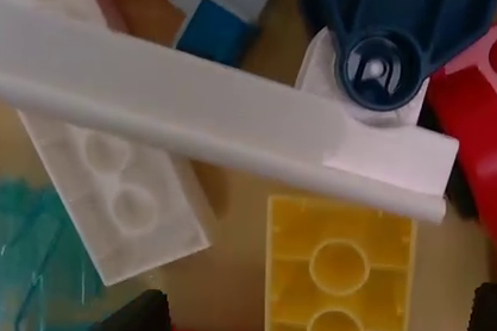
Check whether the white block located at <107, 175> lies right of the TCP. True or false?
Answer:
false
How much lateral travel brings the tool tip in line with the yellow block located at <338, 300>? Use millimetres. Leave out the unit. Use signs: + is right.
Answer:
+4
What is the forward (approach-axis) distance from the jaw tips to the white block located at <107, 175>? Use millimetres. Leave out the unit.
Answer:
29
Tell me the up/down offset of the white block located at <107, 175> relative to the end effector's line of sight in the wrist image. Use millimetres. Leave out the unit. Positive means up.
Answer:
+15
